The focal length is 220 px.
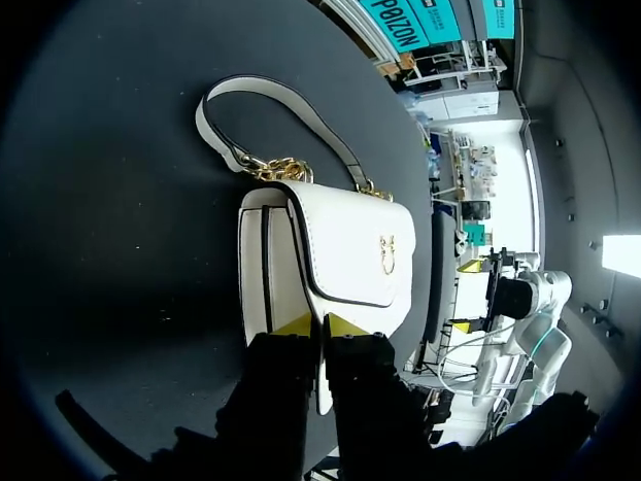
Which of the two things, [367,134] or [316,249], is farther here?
[367,134]

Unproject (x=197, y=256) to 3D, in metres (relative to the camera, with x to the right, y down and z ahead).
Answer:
(-0.071, 0.010, 0.112)

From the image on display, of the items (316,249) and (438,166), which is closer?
(316,249)

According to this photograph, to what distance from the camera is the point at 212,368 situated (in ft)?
0.370

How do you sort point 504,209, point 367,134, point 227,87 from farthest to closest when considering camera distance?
1. point 504,209
2. point 367,134
3. point 227,87

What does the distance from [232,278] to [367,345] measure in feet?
0.298

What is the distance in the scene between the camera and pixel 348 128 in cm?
24.7

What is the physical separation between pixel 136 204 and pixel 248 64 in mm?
140

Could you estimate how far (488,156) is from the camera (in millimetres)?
3410

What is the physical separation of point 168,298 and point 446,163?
16.149 ft

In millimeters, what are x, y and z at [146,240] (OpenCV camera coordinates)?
(-91, 0, 88)

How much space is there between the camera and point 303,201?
107 mm

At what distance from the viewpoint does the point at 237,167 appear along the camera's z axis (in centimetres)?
12.6

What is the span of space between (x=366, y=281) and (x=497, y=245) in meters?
4.770

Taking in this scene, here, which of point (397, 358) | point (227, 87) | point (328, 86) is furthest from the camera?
point (397, 358)

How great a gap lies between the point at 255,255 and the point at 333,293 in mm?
51

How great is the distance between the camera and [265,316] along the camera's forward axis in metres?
0.126

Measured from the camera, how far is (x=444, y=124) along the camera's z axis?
3361 millimetres

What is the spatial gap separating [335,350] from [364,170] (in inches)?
9.62

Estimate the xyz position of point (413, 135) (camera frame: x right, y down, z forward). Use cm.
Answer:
(27.6, -31.1, 55.1)

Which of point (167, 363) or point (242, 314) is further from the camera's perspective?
point (242, 314)

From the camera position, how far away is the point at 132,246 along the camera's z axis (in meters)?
0.081

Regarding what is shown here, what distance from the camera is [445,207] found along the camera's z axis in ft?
12.719
